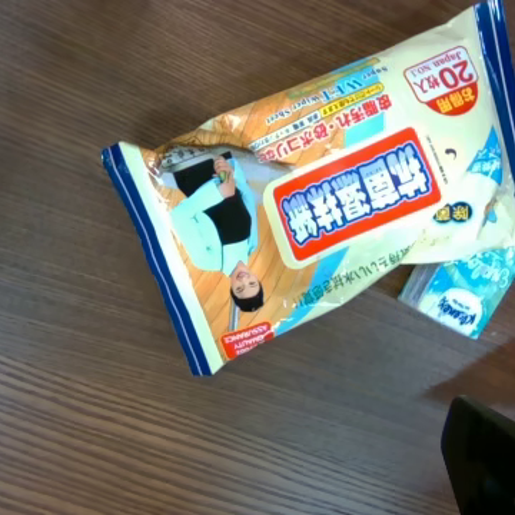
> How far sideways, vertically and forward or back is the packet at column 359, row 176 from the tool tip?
Right: 7.8 cm, up: 0.4 cm, forward: 16.7 cm.
